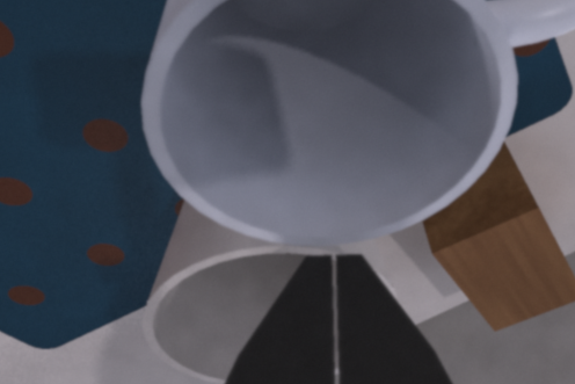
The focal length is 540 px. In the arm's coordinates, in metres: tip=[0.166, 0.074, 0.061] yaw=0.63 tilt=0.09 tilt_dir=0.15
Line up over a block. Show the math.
Block: at (502, 248)
Where the gripper would land: (309, 69)
Gap right in the image: about 0.072 m
Gap up in the image: about -0.065 m
Image right, in the arm's axes = (cos(yaw), sin(yaw)) = (cos(0.63), sin(0.63)) = (0.808, 0.589)
Image up, in the arm's axes = (-sin(yaw), cos(yaw)) = (-0.589, 0.808)
Move = gap right * image right + gap up * image up = 0.072 * (0.808, 0.589) + (-0.065) * (-0.589, 0.808) = (0.096, -0.010) m
New position = tip + move = (0.166, 0.074) + (0.096, -0.010) = (0.262, 0.064) m
Distance to move = sqrt(0.096^2 + (-0.010)^2) = 0.097 m
Already lined up (within 0.02 m)? 0.097 >= 0.02, so no
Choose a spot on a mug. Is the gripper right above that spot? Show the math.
Mug: at (349, 49)
Where the gripper would land: (309, 69)
Gap right in the image: about 0.013 m
Gap up in the image: about 0.021 m
Image right, in the arm's axes = (cos(yaw), sin(yaw)) = (cos(0.63), sin(0.63)) = (0.808, 0.589)
Image up, in the arm's axes = (-sin(yaw), cos(yaw)) = (-0.589, 0.808)
Move = gap right * image right + gap up * image up = 0.013 * (0.808, 0.589) + 0.021 * (-0.589, 0.808) = (-0.002, 0.025) m
New position = tip + move = (0.166, 0.074) + (-0.002, 0.025) = (0.164, 0.099) m
Distance to move = sqrt((-0.002)^2 + 0.025^2) = 0.025 m
Lined up (within 0.02 m)? 0.025 >= 0.02, so no
